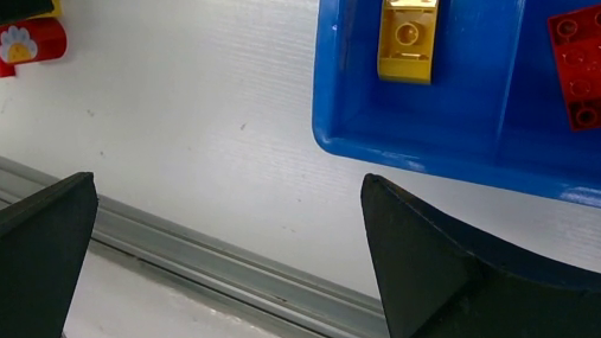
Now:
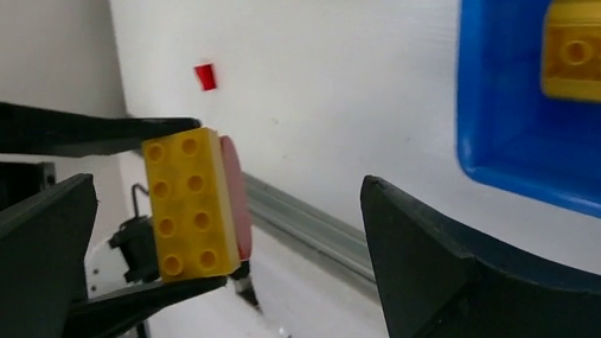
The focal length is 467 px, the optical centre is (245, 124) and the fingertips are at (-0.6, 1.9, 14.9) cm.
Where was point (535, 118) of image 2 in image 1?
[370, 96]
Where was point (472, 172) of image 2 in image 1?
[327, 144]
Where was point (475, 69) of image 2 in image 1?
[333, 45]
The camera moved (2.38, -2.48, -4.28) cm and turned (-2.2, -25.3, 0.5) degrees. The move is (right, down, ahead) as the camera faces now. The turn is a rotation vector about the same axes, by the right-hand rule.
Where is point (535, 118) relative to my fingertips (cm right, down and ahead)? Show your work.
Same point in image 1: (370, 96)
Lens distortion: small
Without the rotation = (370, 96) rotated by (2.2, 25.3, -0.5) degrees = (641, 65)
Parallax in x = 641 − 535 = 106 px
Pixels from centre = 641 − 245 = 396 px
Depth = (focal length × move right − pixels from centre × move ahead) / parallax = (467 × 2.38 − 396 × (-4.28)) / 106 = (1111.46 − (-1694.88)) / 106 = 2806.34 / 106 = 26.5 cm
Right of the camera ≈ 16.7 cm
Down from the camera ≈ -0.4 cm
From the fingertips = (right, down, depth) − fingertips = (16.7, -0.4, 26.5) − (-0.6, 1.9, 14.9) = (17.3, -2.3, 11.6) cm
Would closing now pinch that exact spot? no
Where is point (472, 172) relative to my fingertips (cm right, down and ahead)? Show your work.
Same point in image 1: (327, 144)
Lens distortion: small
Without the rotation = (327, 144) rotated by (2.2, 25.3, -0.5) degrees = (575, 126)
Parallax in x = 575 − 472 = 103 px
Pixels from centre = 575 − 245 = 330 px
Depth = (focal length × move right − pixels from centre × move ahead) / parallax = (467 × 2.38 − 330 × (-4.28)) / 103 = (1111.46 − (-1412.4)) / 103 = 2523.86 / 103 = 24.5 cm
Right of the camera = (x − centre x) × depth / focal length = (472 − 245) × 24.5 / 467 = 11.9 cm
Down from the camera = (y − centre y) × depth / focal length = (172 − 124) × 24.5 / 467 = 2.5 cm
From the fingertips = (right, down, depth) − fingertips = (11.9, 2.5, 24.5) − (-0.6, 1.9, 14.9) = (12.5, 0.6, 9.6) cm
Would closing now pinch that exact spot? no
